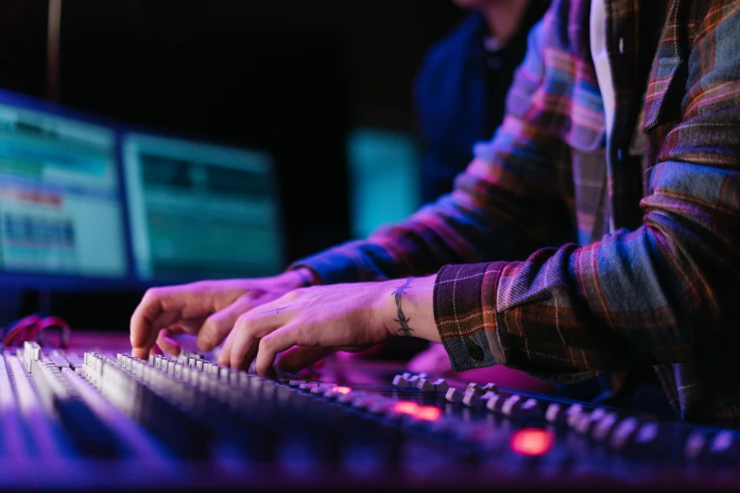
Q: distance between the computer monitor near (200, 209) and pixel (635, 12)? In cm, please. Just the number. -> 109.6
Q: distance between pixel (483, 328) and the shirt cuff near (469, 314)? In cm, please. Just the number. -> 2.0
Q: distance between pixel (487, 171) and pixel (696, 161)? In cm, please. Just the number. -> 60.6
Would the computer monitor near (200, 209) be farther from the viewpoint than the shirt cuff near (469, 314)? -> yes
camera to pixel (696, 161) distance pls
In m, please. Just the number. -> 1.128
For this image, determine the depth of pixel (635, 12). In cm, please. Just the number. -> 137.0
